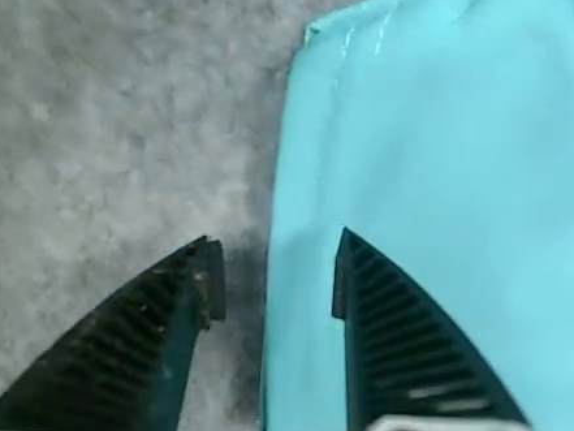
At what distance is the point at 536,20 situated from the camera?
0.124 meters

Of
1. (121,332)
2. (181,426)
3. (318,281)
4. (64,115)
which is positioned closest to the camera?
(121,332)

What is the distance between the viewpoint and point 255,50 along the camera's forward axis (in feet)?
0.406

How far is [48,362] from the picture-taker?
92 millimetres

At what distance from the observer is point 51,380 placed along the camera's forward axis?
3.51 inches

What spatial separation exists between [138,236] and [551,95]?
0.326ft

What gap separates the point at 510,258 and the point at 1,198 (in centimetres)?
12.4

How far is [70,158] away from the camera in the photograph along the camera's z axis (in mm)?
130

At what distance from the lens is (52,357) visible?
0.306 feet

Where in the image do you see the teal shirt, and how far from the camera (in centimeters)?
(470,197), 14.5 centimeters

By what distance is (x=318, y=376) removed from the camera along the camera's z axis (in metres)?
0.162

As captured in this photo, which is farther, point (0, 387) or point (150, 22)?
point (0, 387)

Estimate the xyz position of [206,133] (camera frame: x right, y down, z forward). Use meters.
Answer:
(-0.018, -0.018, 0.131)

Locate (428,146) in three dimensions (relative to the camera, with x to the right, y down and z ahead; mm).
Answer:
(33, -16, 137)

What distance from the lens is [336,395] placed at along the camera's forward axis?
16.5 centimetres

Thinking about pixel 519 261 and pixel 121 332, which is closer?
pixel 121 332

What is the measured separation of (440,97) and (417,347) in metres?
0.060

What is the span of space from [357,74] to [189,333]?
6.5 cm
